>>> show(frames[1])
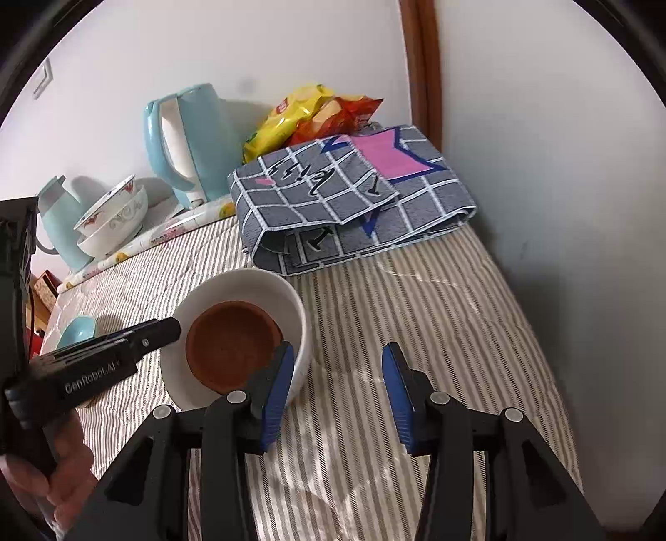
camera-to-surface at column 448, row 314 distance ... 21.2cm
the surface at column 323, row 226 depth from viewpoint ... 27.6cm
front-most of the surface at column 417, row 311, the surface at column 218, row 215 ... The surface at column 417, row 311
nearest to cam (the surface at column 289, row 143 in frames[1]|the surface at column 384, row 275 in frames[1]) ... The surface at column 384, row 275 in frames[1]
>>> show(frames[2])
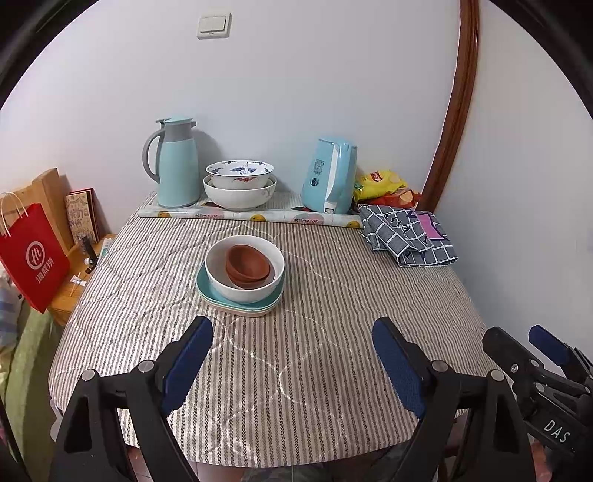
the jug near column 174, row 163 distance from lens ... 48.6cm
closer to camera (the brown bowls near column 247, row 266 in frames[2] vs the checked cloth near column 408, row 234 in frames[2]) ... The brown bowls
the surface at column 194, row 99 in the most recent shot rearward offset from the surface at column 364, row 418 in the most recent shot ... 24.5cm
